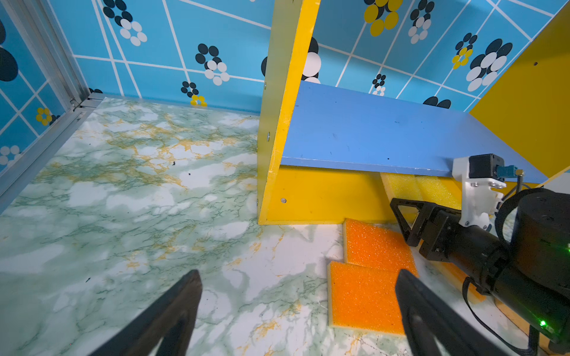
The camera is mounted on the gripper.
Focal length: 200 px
How far is the overhanging blue board seen at (351, 130) from the end of the gripper fingers?
=> 24.8 cm.
